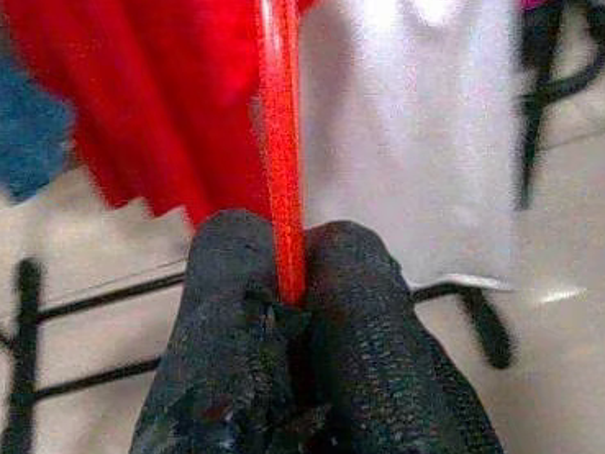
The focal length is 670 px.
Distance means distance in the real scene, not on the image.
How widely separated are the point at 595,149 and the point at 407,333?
1066 mm

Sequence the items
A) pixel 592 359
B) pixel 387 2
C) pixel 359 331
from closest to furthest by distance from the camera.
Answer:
pixel 359 331 → pixel 387 2 → pixel 592 359

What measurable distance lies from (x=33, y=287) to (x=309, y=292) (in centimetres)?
106.4

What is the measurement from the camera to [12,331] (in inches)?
39.14

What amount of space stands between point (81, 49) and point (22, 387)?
1.810 ft

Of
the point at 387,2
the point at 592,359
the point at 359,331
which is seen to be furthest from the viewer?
the point at 592,359

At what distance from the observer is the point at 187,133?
0.638 m

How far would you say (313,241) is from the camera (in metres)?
0.089

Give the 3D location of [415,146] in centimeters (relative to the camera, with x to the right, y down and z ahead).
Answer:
(11.4, -8.3, 69.2)

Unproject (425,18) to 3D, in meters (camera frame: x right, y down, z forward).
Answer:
(0.102, -0.174, 0.563)

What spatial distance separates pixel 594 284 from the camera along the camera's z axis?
910mm

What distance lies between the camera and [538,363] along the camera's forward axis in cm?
85.7

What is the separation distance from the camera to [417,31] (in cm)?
57.8

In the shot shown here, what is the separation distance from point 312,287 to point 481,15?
52.0 centimetres

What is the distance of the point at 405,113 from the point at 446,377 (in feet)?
1.992

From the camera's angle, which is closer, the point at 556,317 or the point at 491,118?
the point at 491,118

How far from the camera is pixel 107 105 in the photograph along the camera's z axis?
626 millimetres

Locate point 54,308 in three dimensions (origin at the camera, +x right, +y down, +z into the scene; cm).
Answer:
(-38.9, 12.8, 102.7)

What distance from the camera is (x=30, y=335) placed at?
0.973 meters

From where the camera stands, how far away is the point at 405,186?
2.463ft

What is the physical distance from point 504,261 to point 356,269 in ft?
2.673

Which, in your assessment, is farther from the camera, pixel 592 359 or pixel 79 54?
pixel 592 359

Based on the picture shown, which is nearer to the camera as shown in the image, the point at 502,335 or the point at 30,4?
the point at 30,4
